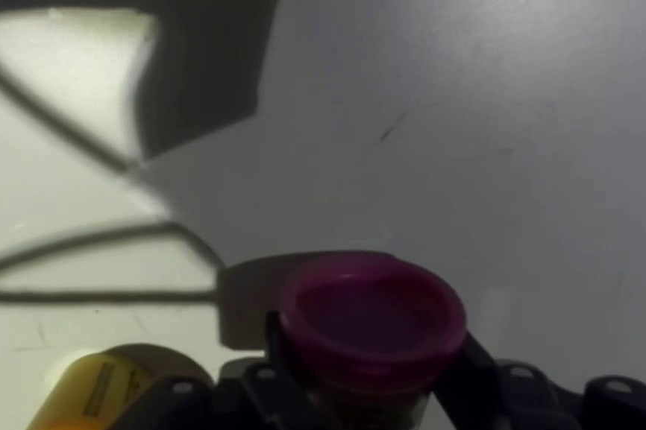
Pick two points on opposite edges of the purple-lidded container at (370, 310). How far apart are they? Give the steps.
True size ≈ 4.7 cm
Edges: (280, 299), (432, 383)
Apparent size = √((432 - 280)² + (383 - 299)²) = 174 px
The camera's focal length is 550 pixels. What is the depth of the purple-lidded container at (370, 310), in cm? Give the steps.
Distance from the camera = focal length × true size / apparent size = 550 × 4.7 / 174 = 14.9 cm
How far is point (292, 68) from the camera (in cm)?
15.0
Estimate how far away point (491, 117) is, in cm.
15.7
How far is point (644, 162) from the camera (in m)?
0.164
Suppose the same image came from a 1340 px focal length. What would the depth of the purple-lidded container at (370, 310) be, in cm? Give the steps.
Distance from the camera = focal length × true size / apparent size = 1340 × 4.7 / 174 = 36.2 cm
